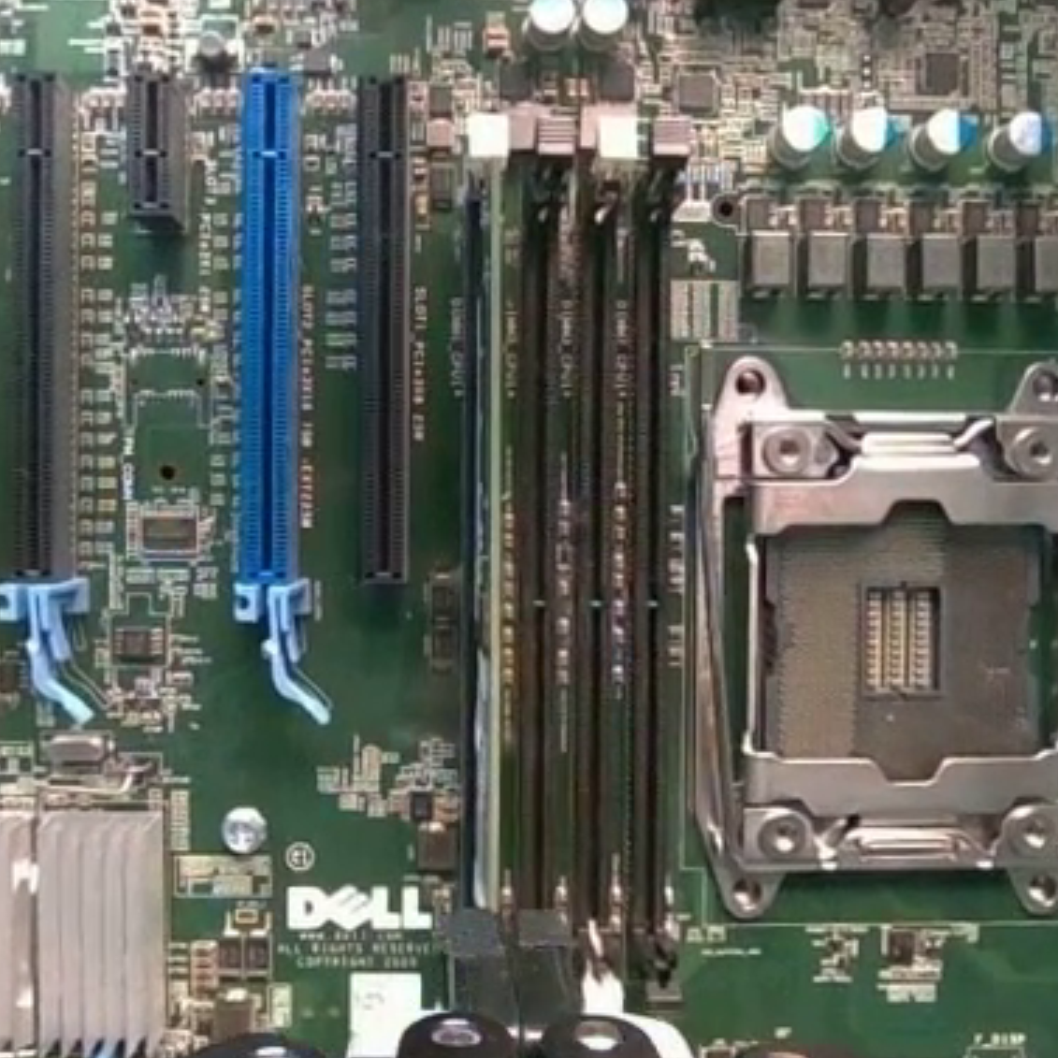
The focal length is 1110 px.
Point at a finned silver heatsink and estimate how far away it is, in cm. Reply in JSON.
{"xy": [35, 910], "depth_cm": 19.6}
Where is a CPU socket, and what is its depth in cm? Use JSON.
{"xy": [899, 618], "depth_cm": 20.4}
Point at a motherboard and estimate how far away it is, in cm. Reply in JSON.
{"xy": [618, 391], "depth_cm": 20.3}
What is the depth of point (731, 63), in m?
0.204
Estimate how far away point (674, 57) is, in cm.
20.4
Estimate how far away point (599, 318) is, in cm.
20.2
